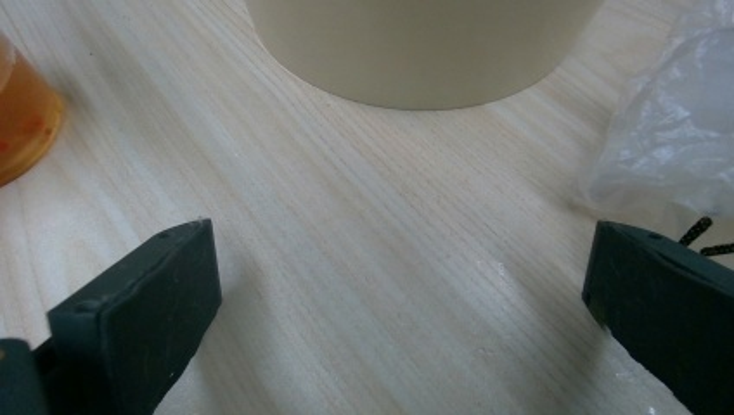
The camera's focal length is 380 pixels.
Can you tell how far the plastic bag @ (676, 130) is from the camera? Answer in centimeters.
~6.7 cm.
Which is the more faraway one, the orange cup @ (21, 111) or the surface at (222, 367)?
The orange cup @ (21, 111).
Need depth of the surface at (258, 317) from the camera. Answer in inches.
~3.7 in.
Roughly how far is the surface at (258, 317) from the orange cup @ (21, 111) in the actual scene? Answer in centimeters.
~9.5 cm.
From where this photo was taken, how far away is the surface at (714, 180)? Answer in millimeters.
~67 mm.
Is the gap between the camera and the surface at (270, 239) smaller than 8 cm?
No.
